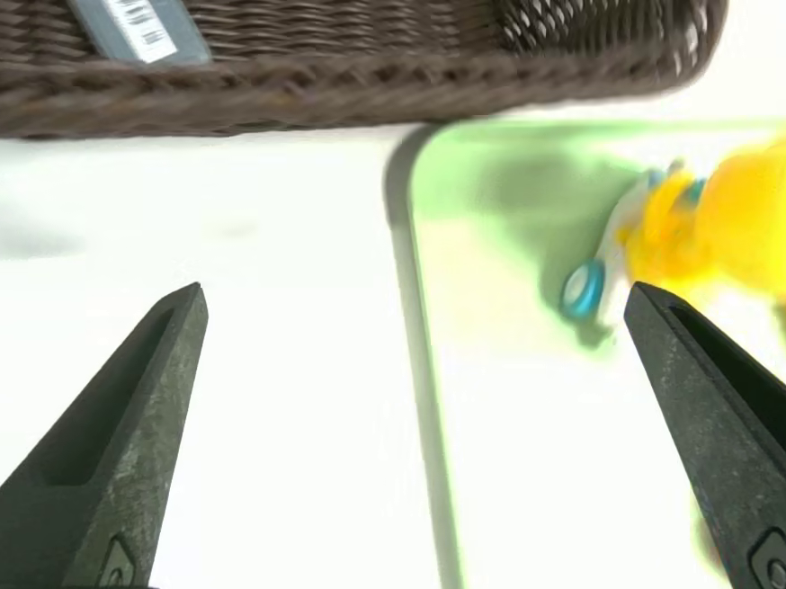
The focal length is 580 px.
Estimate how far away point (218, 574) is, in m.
0.233
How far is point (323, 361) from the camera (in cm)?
25.2
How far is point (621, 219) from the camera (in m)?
0.251
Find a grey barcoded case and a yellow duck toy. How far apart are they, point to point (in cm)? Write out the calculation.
Grey barcoded case: at (138, 28), depth ≈ 22.3 cm
Yellow duck toy: at (751, 224), depth ≈ 18.3 cm
Difference across the image ≈ 22.7 cm
Depth difference = 22.3 - 18.3 = 4.0 cm
Straight-line distance = sqrt(difference across the image^2 + depth difference^2) = sqrt(22.7^2 + 4.0^2) = 23.0 cm
